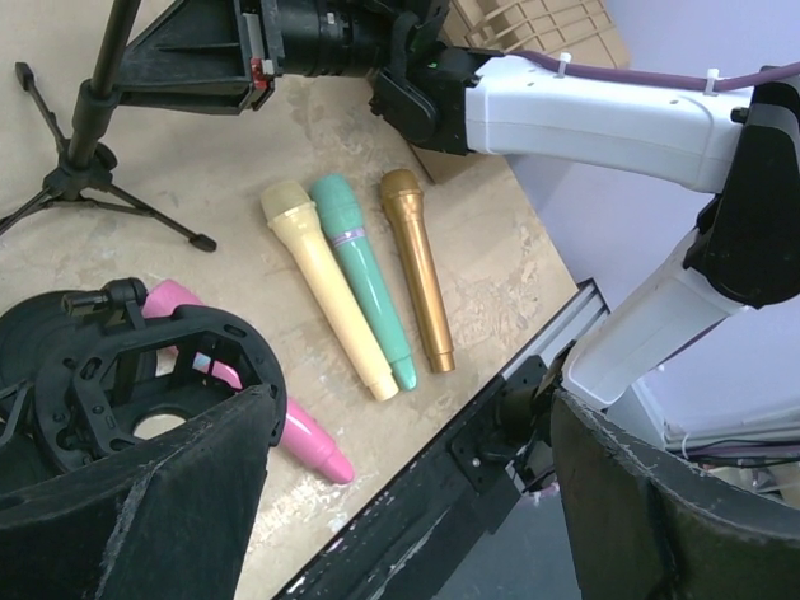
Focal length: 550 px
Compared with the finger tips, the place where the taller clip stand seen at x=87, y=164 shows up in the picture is higher.
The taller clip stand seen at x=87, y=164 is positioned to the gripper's left.
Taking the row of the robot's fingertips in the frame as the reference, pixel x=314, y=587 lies below it.
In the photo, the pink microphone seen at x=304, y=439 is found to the left of the gripper.
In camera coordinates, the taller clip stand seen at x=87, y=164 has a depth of 0.373 m.
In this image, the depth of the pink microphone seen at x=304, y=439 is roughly 0.466 m.
